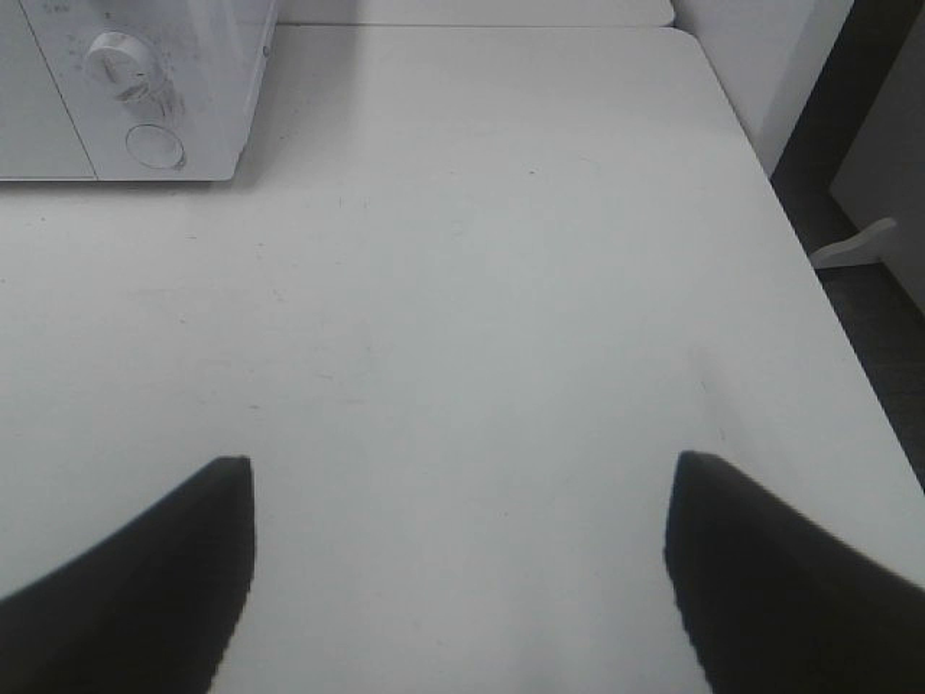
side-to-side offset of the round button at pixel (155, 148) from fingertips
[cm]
left 19.7 centimeters
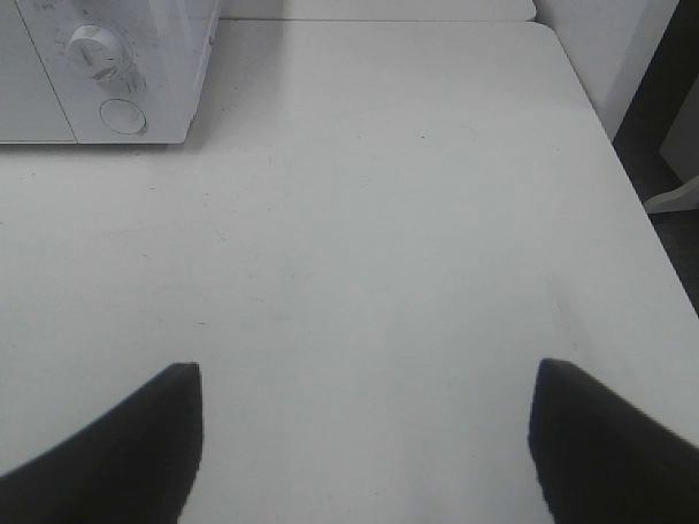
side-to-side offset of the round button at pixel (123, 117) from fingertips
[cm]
left 19.7 centimeters
